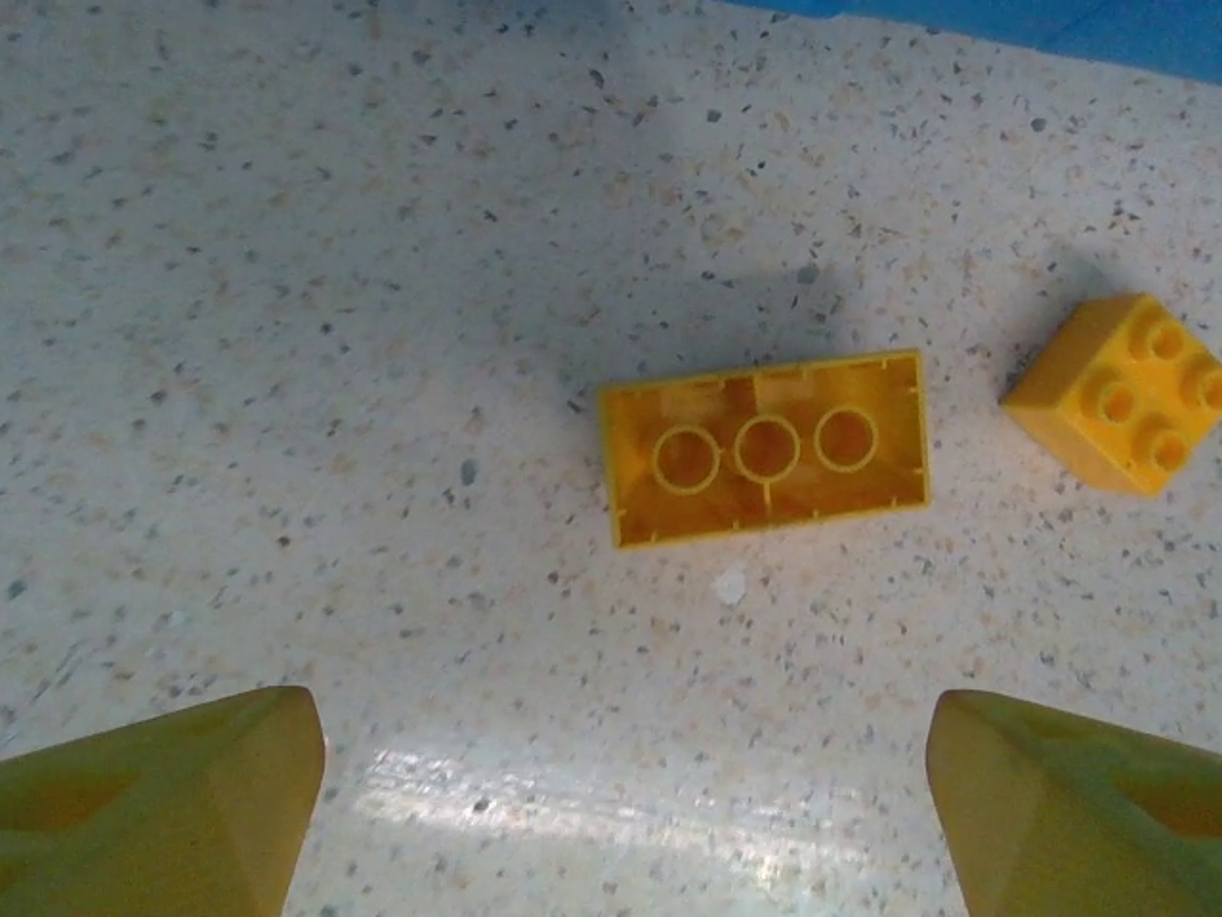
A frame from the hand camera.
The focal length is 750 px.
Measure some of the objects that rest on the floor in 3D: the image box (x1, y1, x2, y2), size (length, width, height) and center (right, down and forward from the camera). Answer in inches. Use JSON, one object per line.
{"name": "yellow toy brick", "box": [600, 352, 930, 546], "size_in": [2.5, 1.2, 0.9], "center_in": [1.2, -0.1, 6.0]}

